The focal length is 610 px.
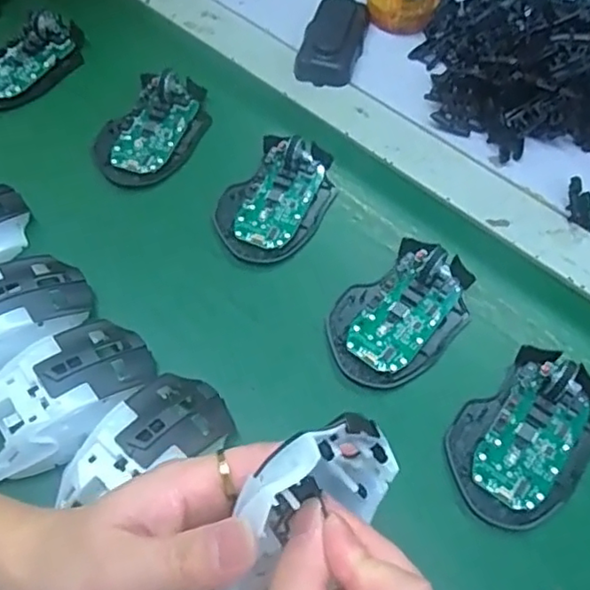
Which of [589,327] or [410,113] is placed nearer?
[589,327]

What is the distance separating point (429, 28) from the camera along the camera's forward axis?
0.57 meters

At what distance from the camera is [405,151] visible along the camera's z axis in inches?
19.84

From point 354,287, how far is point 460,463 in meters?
0.14

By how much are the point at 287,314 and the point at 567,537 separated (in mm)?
217

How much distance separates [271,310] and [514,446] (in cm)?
18.0

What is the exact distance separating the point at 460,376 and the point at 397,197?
15.7cm

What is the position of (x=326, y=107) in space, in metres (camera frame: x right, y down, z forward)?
(0.027, -0.162, 0.530)

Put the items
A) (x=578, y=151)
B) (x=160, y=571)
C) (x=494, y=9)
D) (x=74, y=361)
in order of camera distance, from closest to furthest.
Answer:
1. (x=160, y=571)
2. (x=74, y=361)
3. (x=578, y=151)
4. (x=494, y=9)

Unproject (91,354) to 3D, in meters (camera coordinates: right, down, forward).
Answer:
(-0.123, 0.036, 0.369)

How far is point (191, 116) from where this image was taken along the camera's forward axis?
0.51 metres

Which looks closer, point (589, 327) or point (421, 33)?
point (589, 327)

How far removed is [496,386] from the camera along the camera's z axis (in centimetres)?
39.6

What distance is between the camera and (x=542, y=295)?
0.44 m

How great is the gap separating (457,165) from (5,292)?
0.35m

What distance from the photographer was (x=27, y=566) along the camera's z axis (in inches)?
10.14

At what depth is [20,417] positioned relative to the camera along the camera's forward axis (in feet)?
1.16

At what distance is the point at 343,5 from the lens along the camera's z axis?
22.40 inches

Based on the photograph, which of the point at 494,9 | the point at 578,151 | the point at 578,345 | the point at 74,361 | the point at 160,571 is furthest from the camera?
the point at 494,9

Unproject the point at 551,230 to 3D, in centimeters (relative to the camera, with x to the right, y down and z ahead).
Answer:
(19.5, -4.9, 46.5)

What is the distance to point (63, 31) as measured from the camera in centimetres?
55.3
